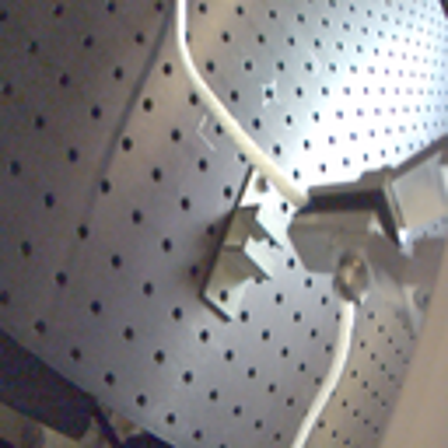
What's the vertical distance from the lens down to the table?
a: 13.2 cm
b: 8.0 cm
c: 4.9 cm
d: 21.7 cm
d: 21.7 cm
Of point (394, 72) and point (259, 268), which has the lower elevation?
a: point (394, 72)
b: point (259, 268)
a: point (394, 72)
